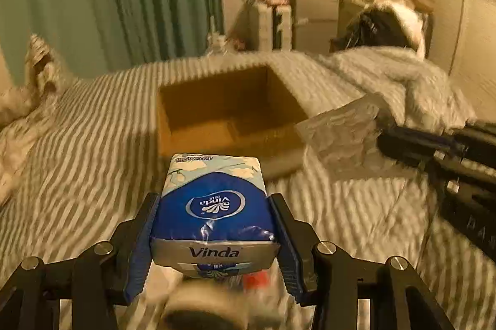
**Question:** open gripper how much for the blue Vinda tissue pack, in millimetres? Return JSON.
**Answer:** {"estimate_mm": 45}

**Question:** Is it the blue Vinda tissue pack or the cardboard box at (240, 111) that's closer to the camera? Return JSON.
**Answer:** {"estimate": "blue Vinda tissue pack"}

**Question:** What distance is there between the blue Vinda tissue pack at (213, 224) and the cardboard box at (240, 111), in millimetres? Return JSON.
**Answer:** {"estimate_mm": 449}

